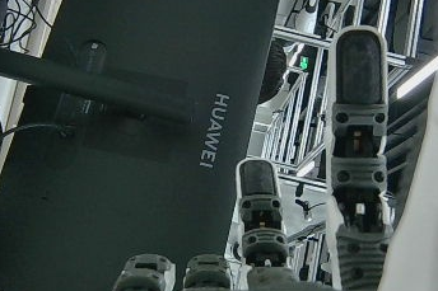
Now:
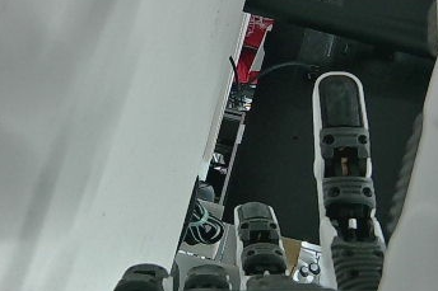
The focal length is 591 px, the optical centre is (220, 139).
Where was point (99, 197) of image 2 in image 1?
out of view
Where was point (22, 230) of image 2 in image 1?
out of view
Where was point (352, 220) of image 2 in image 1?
moved
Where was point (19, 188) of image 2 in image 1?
out of view
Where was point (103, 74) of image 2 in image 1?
out of view
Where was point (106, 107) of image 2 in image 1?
out of view
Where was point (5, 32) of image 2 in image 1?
out of view
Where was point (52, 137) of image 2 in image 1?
out of view
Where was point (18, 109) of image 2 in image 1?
out of view
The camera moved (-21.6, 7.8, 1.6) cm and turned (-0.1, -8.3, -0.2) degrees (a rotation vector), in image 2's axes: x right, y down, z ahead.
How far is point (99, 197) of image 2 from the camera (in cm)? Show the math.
Same point in image 1: out of view, so can't triangulate
Estimated depth ≈ 30.8 cm
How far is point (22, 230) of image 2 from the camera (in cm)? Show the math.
Same point in image 1: out of view, so can't triangulate
Estimated depth ≈ 22.4 cm
